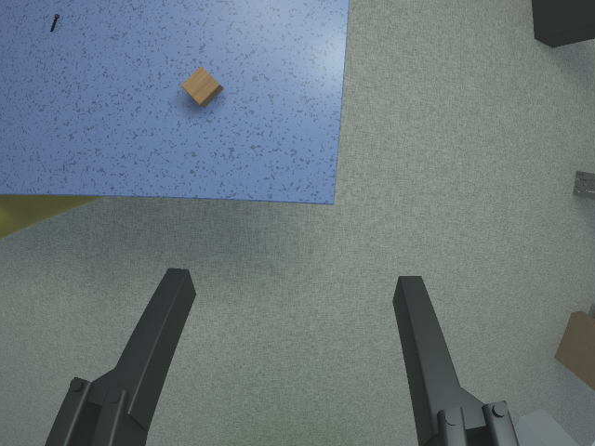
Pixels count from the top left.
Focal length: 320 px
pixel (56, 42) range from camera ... 29.6 cm
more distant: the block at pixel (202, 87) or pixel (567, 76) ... pixel (567, 76)
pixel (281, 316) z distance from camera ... 121.6 cm
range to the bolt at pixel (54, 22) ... 28.3 cm
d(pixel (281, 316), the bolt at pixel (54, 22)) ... 115.5 cm
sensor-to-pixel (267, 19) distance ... 32.2 cm
